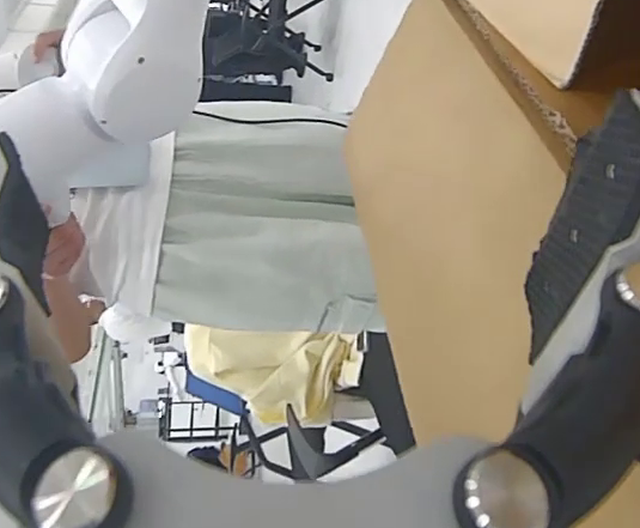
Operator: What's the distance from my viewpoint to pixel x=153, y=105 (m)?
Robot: Somewhere near 0.491 metres.
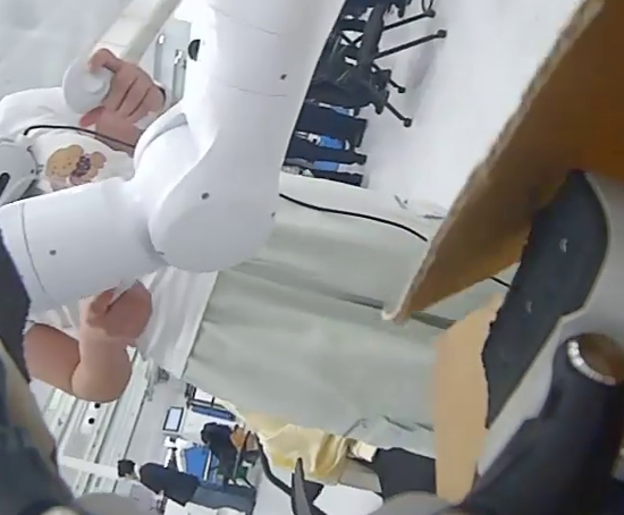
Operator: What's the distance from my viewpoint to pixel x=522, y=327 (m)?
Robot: Somewhere near 0.096 metres.
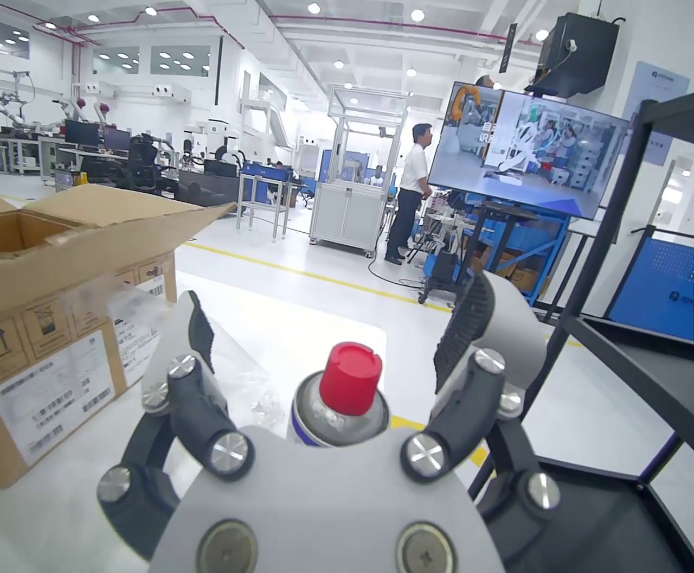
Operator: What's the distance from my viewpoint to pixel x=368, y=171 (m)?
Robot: Somewhere near 3.782 metres.
